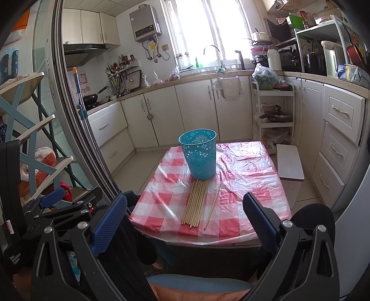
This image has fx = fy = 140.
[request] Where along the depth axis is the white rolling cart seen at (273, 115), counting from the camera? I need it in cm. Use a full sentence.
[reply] Relative to the camera, the white rolling cart seen at (273, 115) sits at a depth of 100 cm.
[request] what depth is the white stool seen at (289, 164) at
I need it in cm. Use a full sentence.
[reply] The range from the camera to the white stool seen at (289, 164) is 68 cm.
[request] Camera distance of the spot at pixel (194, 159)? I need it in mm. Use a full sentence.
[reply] Relative to the camera, the spot at pixel (194, 159) sits at a depth of 477 mm.
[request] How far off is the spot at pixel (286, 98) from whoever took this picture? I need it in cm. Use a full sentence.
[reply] Relative to the camera, the spot at pixel (286, 98) sits at a depth of 103 cm.
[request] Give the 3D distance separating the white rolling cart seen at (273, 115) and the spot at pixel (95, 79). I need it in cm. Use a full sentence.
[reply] In the real scene, the white rolling cart seen at (273, 115) and the spot at pixel (95, 79) are separated by 234 cm, point to point.
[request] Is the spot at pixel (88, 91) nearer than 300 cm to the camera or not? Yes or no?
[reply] yes
